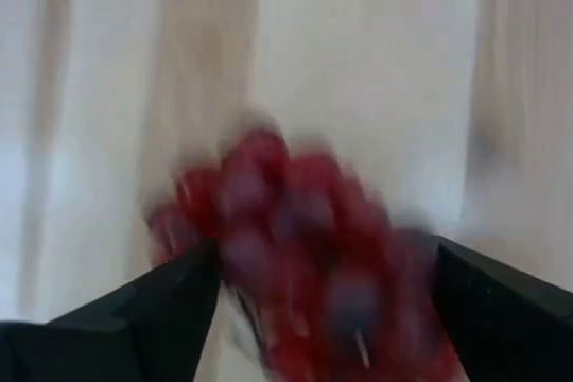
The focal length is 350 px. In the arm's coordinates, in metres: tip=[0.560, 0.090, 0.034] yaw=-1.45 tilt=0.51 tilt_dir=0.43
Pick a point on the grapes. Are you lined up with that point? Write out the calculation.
Grapes: at (297, 264)
Spot straight below the gripper: (323, 252)
Offset right in the picture ≈ -0.007 m
Offset up in the picture ≈ -0.003 m
Picture right, in the arm's axes = (cos(yaw), sin(yaw)) = (cos(-1.45), sin(-1.45)) = (0.121, -0.993)
Picture up, in the arm's axes = (-sin(yaw), cos(yaw)) = (0.993, 0.121)
Move = offset right × picture right + offset up × picture up = -0.007 × (0.121, -0.993) + (-0.003) × (0.993, 0.121) = (-0.004, 0.007) m
New position = tip + move = (0.560, 0.090) + (-0.004, 0.007) = (0.556, 0.097) m
Distance to move = √((-0.004)² + 0.007²) = 0.008 m
Lined up (within 0.02 m)? 0.008 < 0.02, so yes
